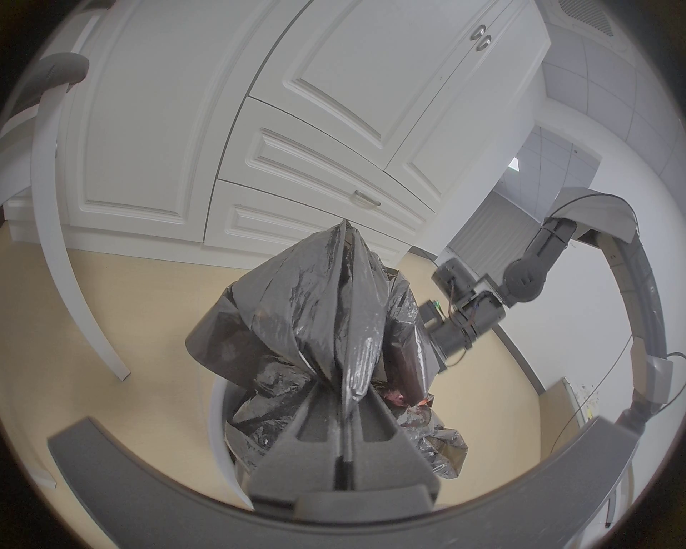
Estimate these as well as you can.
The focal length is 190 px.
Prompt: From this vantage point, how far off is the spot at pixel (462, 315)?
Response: Looks like 10 in.

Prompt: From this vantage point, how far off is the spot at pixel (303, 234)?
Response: Looks like 22 in.

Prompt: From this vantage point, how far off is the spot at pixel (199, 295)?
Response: Looks like 16 in.

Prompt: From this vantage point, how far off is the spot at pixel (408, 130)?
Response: Looks like 17 in.

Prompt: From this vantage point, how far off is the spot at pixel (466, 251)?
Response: Looks like 187 in.

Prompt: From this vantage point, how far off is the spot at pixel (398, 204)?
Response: Looks like 24 in.

